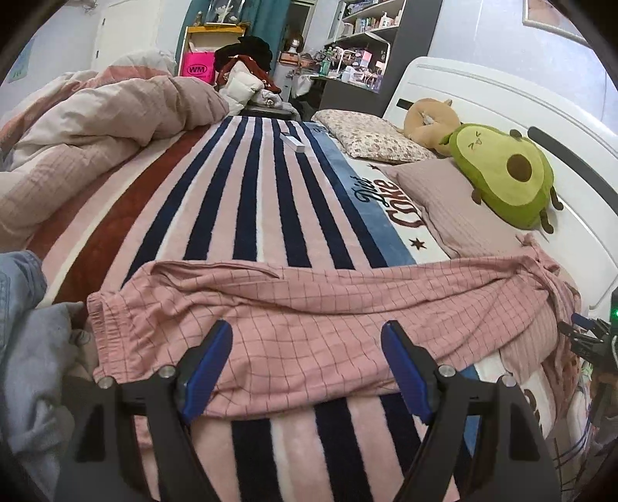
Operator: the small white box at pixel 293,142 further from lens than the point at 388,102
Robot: no
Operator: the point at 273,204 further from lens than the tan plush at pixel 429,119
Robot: no
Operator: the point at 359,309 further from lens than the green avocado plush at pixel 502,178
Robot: no
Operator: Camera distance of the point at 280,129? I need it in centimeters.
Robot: Somewhere near 86.7 centimeters.
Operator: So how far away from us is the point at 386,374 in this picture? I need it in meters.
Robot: 0.194 meters.
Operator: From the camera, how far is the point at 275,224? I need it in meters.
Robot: 0.377 meters or so.
